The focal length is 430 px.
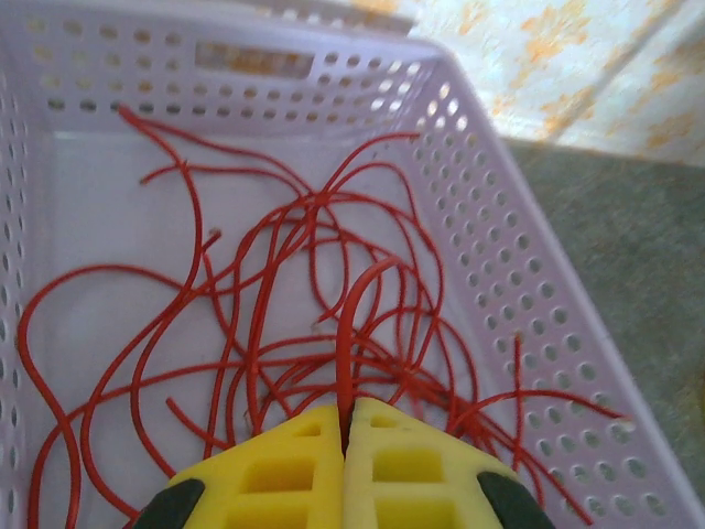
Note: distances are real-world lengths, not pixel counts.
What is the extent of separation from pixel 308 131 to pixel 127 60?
4.64 inches

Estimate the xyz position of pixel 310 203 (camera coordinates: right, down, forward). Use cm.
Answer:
(-2.3, -3.8, 26.9)

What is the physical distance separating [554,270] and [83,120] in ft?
0.88

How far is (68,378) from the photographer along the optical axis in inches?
7.32

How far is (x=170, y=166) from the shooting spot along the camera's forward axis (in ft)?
0.82

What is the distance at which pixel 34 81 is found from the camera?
21.3 cm

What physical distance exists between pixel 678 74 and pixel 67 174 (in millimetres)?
482

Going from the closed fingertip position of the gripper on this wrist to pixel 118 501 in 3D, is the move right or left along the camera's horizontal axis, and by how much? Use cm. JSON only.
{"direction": "left", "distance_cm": 9.1}

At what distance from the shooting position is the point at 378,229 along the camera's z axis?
28.9 centimetres

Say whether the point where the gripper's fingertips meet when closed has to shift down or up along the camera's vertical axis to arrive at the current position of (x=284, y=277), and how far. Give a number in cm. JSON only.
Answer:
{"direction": "up", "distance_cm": 2.8}

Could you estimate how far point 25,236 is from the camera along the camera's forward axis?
0.652ft

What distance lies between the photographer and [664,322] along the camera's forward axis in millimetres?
352

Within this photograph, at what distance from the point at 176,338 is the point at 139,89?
5.51 inches

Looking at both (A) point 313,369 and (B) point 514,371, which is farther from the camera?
(B) point 514,371

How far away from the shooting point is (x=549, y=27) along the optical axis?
12.39 inches

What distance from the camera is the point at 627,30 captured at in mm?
329

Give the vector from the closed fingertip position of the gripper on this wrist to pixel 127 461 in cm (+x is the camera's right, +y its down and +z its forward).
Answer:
(-9.4, 4.8, 8.8)

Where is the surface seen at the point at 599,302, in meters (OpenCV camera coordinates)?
(0.198, 0.029, 0.338)

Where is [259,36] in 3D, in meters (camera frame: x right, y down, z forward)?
(-0.048, -0.125, 0.235)

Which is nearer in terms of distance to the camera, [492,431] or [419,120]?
[492,431]

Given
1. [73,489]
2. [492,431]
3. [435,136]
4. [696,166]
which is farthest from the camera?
[696,166]

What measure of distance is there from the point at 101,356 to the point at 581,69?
400 mm

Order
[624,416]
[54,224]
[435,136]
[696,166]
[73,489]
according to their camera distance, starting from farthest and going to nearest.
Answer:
[696,166]
[435,136]
[54,224]
[624,416]
[73,489]

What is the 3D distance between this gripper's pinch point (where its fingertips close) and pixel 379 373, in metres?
0.15

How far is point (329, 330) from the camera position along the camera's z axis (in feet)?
0.80

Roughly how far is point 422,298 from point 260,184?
0.410ft
